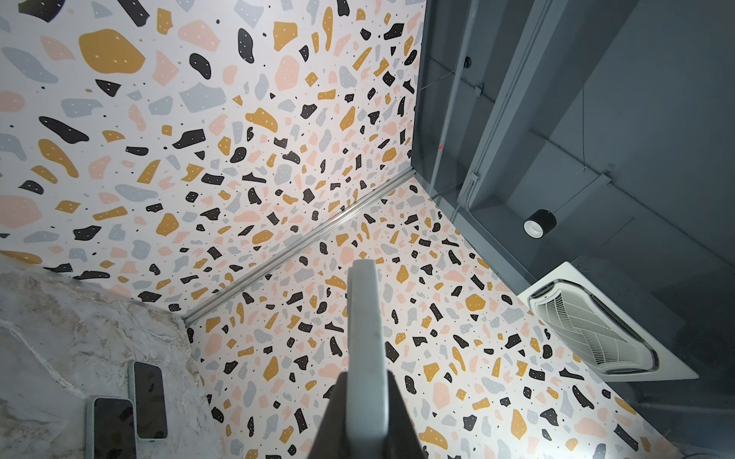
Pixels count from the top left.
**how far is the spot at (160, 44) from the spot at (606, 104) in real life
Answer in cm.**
276.2 cm.

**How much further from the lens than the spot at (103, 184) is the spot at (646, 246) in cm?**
171.6 cm.

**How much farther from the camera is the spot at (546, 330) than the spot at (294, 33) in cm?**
33.4 cm.

